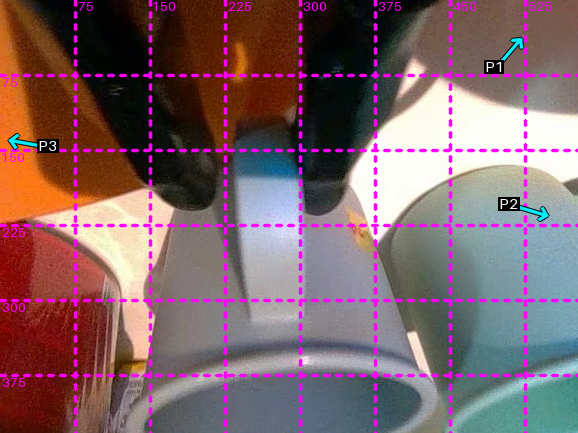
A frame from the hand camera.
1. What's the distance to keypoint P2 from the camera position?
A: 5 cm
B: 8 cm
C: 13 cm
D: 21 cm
C: 13 cm
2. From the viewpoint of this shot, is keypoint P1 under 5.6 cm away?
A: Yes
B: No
B: No
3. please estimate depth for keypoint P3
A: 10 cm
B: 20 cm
A: 10 cm
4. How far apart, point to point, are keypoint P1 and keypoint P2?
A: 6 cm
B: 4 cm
A: 6 cm
